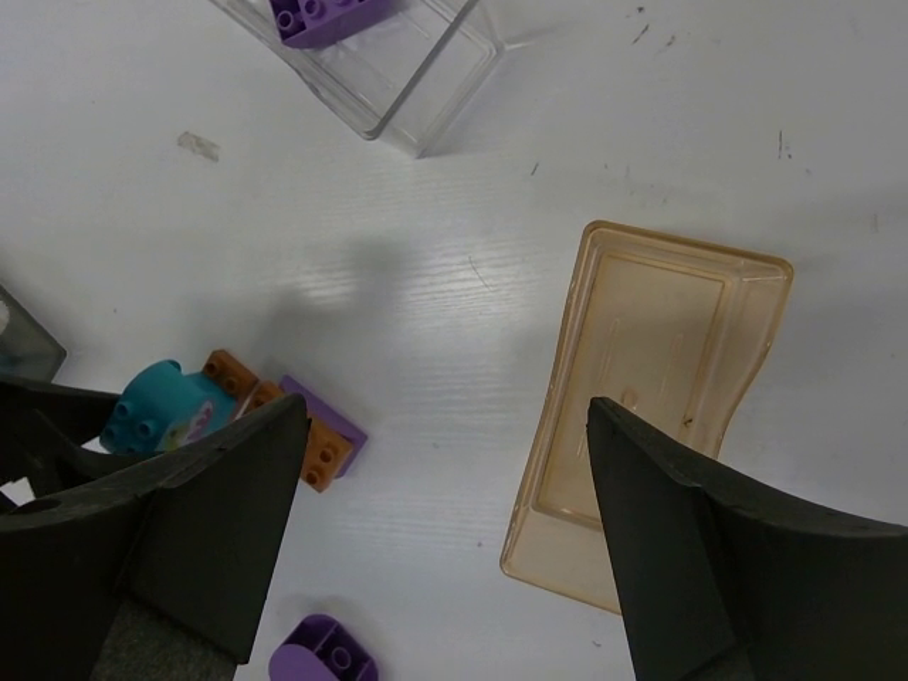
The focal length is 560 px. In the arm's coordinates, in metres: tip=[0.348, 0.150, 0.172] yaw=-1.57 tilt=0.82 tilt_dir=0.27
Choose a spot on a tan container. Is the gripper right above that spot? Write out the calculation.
Tan container: at (660, 410)
Where the gripper would land: (536, 348)
Gap right in the picture ≈ 0.064 m
Gap up in the picture ≈ -0.030 m
Picture right, in the arm's axes = (cos(yaw), sin(yaw)) = (cos(-1.57), sin(-1.57)) = (0.001, -1.000)
Picture up, in the arm's axes = (-sin(yaw), cos(yaw)) = (1.000, 0.001)
Move = gap right × picture right + gap up × picture up = 0.064 × (0.001, -1.000) + (-0.030) × (1.000, 0.001) = (-0.030, -0.064) m
Target = tip + move = (0.348, 0.150) + (-0.030, -0.064) = (0.318, 0.086) m
Distance to move = √((-0.030)² + (-0.064)²) = 0.071 m
Lined up (within 0.02 m)? 0.071 ≥ 0.02, so no
